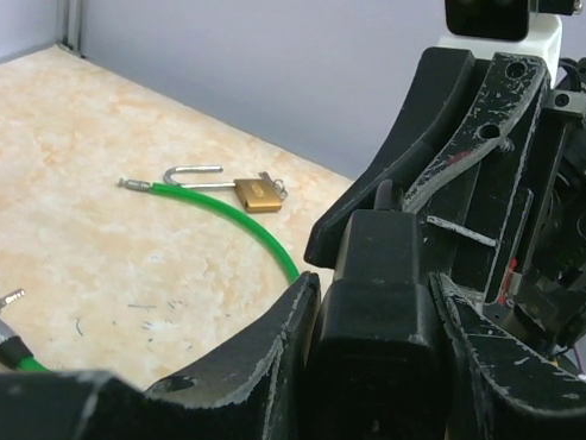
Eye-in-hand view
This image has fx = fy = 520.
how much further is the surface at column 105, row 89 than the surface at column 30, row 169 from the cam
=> Subtracting the depth of the surface at column 30, row 169 from that of the surface at column 105, row 89 gives 6.9 inches.
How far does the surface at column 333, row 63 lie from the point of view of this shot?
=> The distance between the camera and the surface at column 333, row 63 comes out to 30.4 inches.
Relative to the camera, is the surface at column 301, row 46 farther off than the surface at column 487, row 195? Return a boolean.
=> true
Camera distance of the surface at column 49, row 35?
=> The camera sees the surface at column 49, row 35 at a depth of 33.9 inches.
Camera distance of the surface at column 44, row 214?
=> The image puts the surface at column 44, row 214 at a depth of 22.1 inches.
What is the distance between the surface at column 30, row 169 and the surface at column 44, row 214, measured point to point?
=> The straight-line distance between the surface at column 30, row 169 and the surface at column 44, row 214 is 3.0 inches.
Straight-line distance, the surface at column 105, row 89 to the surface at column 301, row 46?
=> The real-world distance between the surface at column 105, row 89 and the surface at column 301, row 46 is approximately 11.3 inches.
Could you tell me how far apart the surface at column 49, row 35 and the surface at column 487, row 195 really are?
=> distance from the surface at column 49, row 35 to the surface at column 487, row 195 is roughly 33.5 inches
